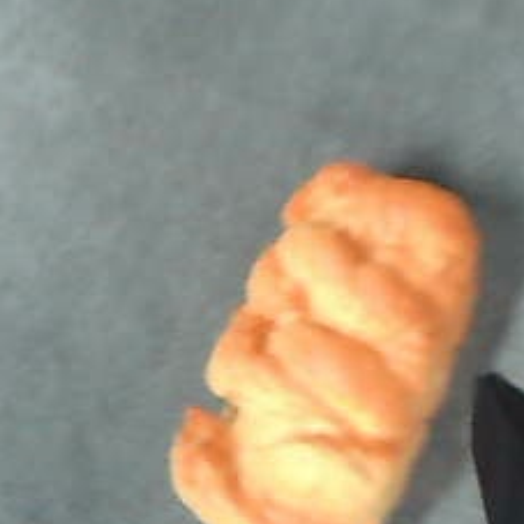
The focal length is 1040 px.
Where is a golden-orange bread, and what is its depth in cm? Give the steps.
Location: (335, 356)
Opposite edges: (228, 321), (436, 411)
Size in pixels = √((436 - 228)² + (411 - 321)²) = 227 px
Physical size ≈ 5.9 cm
Distance from the camera = focal length · physical size / size in pixels = 1040 · 5.9 / 227 = 27.0 cm
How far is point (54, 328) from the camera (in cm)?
34.7
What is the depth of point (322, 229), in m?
0.284
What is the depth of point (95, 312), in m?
0.343
